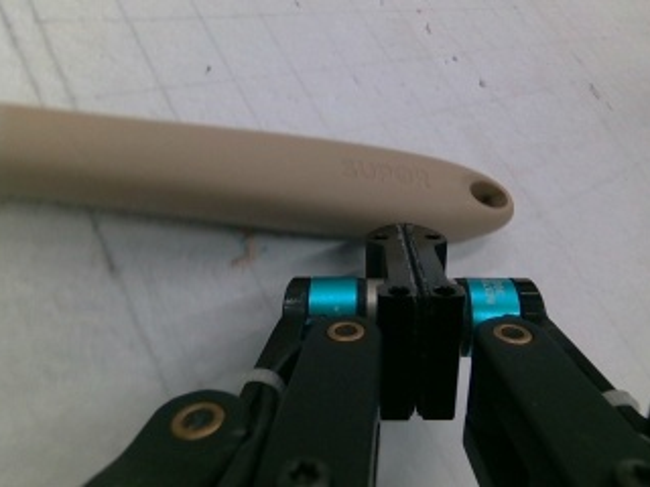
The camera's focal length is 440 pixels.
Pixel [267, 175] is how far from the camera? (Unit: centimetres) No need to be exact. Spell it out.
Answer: nine centimetres
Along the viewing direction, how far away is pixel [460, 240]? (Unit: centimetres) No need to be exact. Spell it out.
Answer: twelve centimetres
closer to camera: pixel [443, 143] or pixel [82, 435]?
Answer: pixel [82, 435]
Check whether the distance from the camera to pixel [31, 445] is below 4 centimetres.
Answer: no
